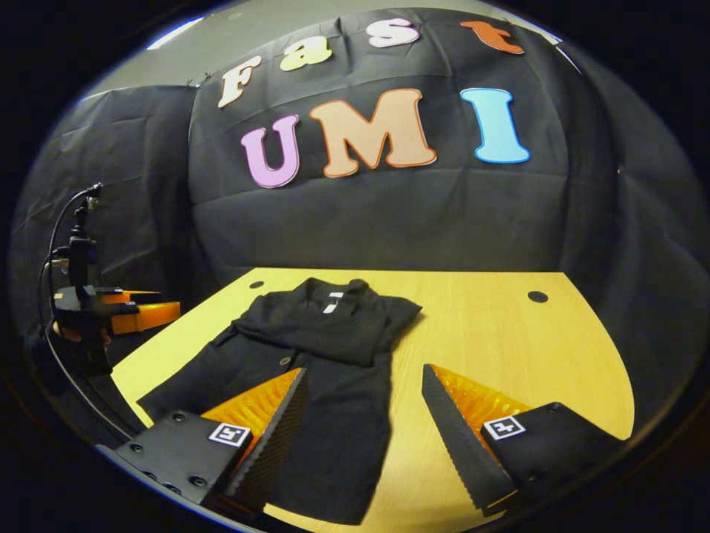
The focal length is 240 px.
Prompt: camera to the spot at (470, 383) distance pls
(in m) No need to be exact.
Response: 0.10 m, roughly.

Prompt: camera to the spot at (418, 112) distance pls
(in m) No need to be exact.
Response: 0.58 m, roughly.

Prompt: camera to the spot at (218, 232) distance pls
(in m) No need to be exact.
Response: 1.05 m, roughly.

